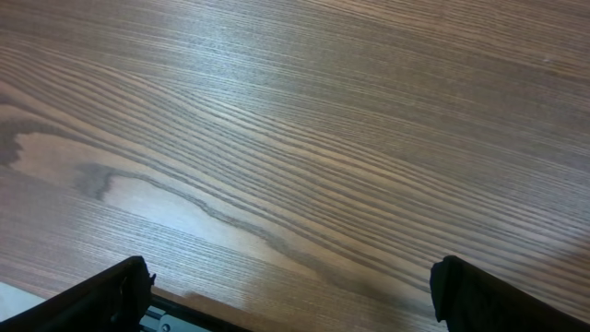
Depth of point (x=414, y=171) from the viewer? About 0.298 metres.
Depth of point (x=496, y=295) from the viewer? About 0.070 metres.
Depth of point (x=519, y=99) from the viewer? About 0.282 metres.
Depth of point (x=339, y=85) from the viewer? About 0.301 metres.
Depth of point (x=369, y=81) from the viewer? About 0.298 metres.
Depth of point (x=396, y=21) from the viewer? About 0.291 metres.
What is the distance between the camera and point (x=463, y=243)? About 0.298 metres.
